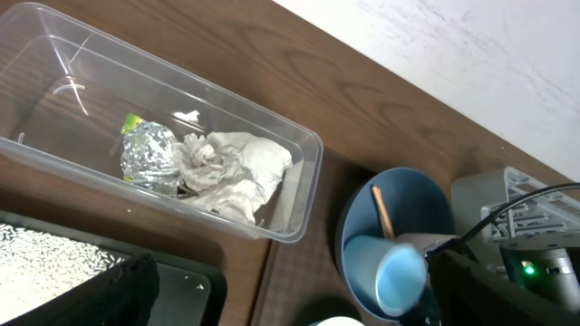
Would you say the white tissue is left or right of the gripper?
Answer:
left
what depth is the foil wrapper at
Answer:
32.5 centimeters
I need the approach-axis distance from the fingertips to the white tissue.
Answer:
24.8 centimeters
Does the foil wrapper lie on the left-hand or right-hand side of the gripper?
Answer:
left
